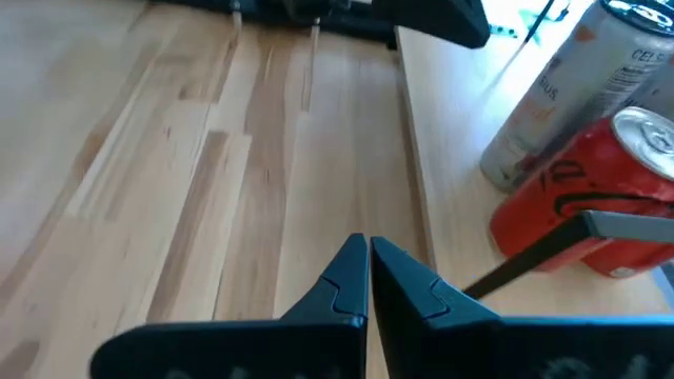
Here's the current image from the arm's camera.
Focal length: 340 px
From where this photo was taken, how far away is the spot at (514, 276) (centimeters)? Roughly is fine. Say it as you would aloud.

seventeen centimetres

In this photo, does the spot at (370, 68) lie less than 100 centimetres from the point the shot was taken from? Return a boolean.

true

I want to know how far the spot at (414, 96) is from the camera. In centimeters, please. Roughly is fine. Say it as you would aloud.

thirty-eight centimetres

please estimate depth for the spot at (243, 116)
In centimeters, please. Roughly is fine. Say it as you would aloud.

thirty-seven centimetres

